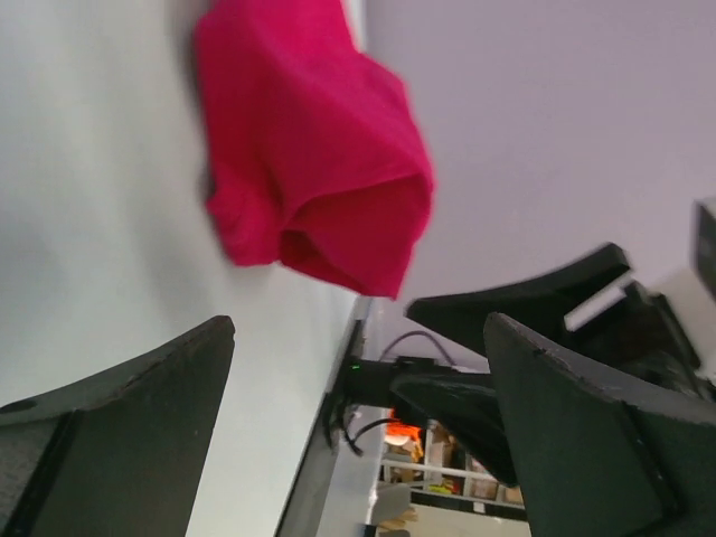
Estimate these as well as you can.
How much space is there between your fingertips and the cloth at pixel (x=321, y=170) (metres)?
The fingertips are 0.134 m from the cloth at pixel (x=321, y=170).
